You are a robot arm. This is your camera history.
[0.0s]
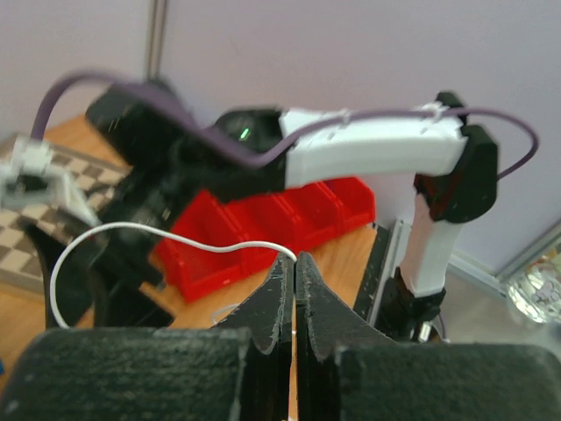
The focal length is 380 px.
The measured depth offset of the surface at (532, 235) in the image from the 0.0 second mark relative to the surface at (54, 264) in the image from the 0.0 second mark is 503 mm.
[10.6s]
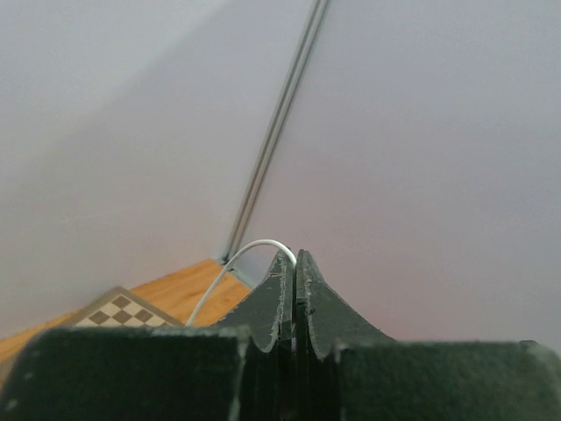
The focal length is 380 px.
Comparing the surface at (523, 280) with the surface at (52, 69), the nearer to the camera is the surface at (52, 69).
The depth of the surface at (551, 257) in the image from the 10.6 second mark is 702 mm.
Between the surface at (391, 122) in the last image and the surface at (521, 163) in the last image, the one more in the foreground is the surface at (521, 163) in the last image.
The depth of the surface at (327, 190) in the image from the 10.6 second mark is 955 mm.
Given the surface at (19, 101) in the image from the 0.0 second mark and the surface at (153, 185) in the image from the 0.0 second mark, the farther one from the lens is the surface at (19, 101) in the image from the 0.0 second mark.
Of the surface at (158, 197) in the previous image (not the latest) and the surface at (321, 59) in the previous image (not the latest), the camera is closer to the surface at (158, 197) in the previous image (not the latest).
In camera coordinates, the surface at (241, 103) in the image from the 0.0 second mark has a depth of 946 mm.
